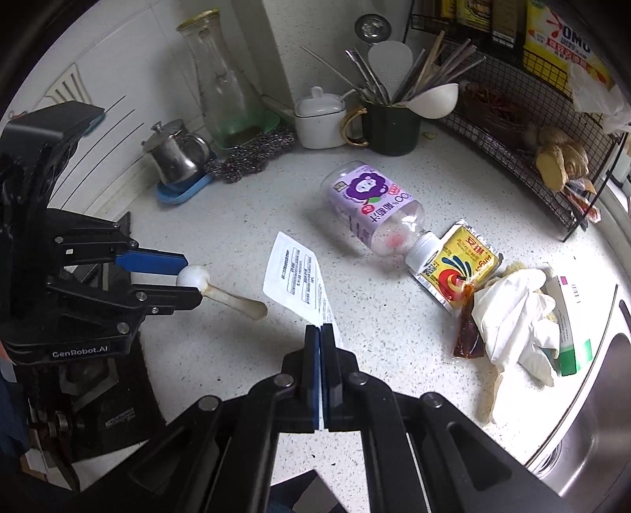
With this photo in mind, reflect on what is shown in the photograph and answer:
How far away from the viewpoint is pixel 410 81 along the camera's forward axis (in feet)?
0.812

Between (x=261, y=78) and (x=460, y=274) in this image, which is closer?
(x=460, y=274)

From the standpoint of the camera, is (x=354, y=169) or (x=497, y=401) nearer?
(x=497, y=401)

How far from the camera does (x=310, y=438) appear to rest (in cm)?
18.3

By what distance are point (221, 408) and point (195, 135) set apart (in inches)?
15.72

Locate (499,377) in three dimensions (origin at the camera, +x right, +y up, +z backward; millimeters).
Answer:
(178, -107, -164)

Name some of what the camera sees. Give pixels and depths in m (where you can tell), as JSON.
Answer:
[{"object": "printed paper leaflet", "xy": [294, 276], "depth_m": 0.136}, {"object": "sink", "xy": [600, 395]}]

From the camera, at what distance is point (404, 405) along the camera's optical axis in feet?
0.227

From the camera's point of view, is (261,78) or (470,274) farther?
(261,78)

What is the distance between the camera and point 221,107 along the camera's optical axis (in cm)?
31.9

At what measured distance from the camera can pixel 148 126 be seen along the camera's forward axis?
32.9 centimetres

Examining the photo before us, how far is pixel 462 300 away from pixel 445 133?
1.063 ft

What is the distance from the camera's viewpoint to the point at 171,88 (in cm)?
29.9

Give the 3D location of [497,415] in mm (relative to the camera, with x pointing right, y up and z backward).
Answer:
(179, -146, -151)

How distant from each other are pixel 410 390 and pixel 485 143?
0.387m

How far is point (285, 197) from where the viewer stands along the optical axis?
0.321 metres

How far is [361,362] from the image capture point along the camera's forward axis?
0.210m

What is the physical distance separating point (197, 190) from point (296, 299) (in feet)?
1.131
